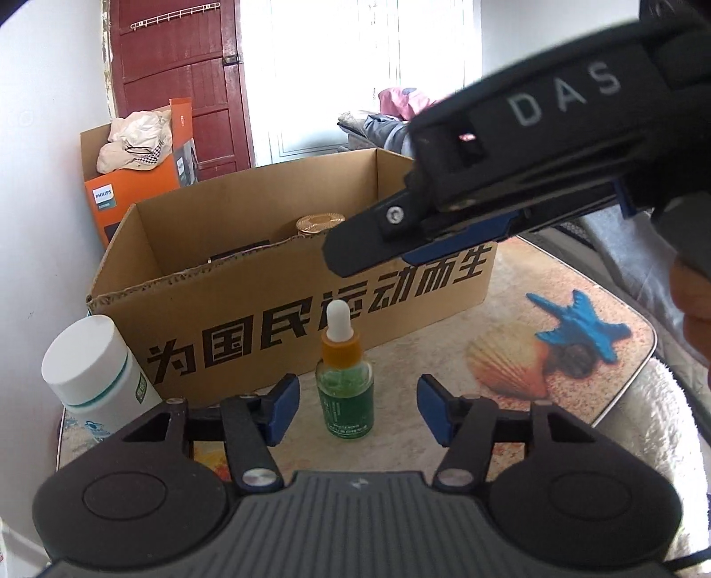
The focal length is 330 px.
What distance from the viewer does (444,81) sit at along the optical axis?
2.009 meters

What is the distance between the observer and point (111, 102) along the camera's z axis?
130.0 centimetres

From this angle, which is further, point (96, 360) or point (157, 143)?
point (157, 143)

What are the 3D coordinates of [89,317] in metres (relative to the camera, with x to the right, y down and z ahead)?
(-0.152, 0.008, 0.142)

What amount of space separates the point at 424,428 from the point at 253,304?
13.9 centimetres

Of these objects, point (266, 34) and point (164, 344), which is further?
point (266, 34)

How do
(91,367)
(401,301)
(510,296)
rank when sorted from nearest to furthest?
(91,367) → (401,301) → (510,296)

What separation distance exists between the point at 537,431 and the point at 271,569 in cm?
7.0

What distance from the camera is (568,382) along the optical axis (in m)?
0.229

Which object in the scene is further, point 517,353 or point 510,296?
point 510,296

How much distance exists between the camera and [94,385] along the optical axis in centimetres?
11.7

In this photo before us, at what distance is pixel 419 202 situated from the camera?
0.281ft

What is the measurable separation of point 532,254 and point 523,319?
15.4 cm

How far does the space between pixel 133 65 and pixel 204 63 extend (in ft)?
1.547

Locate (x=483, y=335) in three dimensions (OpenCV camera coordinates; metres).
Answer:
(0.112, 0.029, 0.281)

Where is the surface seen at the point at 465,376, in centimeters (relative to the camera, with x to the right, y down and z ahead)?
(8.4, 5.7, 24.6)

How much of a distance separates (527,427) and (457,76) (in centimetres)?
270.9

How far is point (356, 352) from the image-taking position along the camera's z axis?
169 mm

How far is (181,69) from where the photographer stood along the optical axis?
55.24 inches

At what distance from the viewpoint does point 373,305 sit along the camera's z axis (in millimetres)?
244

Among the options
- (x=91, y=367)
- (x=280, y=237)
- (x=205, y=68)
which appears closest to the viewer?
(x=91, y=367)

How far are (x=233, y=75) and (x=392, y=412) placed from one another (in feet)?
6.925

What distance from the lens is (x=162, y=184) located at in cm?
108.2
